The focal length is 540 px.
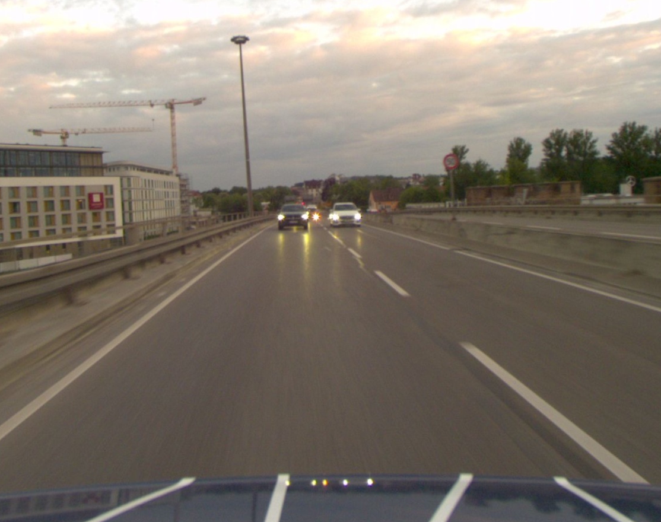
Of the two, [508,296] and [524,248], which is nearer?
[508,296]

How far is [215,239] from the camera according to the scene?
20.5 meters

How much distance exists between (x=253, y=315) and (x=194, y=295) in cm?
212

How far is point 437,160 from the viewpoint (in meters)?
21.1

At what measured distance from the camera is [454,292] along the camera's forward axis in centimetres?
982

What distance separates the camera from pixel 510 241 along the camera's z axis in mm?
15185

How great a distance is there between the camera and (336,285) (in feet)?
35.3

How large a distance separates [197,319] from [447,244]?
1258 cm

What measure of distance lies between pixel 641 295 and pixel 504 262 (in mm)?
4815

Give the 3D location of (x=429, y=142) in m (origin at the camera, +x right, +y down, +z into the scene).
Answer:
(3.78, -4.64, 20.99)

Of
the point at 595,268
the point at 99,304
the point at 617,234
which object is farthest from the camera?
the point at 617,234

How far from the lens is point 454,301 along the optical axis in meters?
8.93

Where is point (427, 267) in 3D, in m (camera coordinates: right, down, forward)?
(2.26, 0.11, 13.26)

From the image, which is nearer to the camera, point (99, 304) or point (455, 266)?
point (99, 304)

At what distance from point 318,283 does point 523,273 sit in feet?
14.7

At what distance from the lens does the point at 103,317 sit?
7126 mm

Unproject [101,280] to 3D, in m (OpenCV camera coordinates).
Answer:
(-3.56, 0.31, 8.16)

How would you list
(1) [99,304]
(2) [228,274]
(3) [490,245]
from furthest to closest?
(3) [490,245] → (2) [228,274] → (1) [99,304]

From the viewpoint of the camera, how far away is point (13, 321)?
19.7 ft

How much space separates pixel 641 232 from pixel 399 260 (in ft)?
35.3

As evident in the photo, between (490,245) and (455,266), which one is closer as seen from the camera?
(455,266)

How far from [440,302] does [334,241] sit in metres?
13.3

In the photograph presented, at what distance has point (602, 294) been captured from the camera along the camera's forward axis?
936 cm
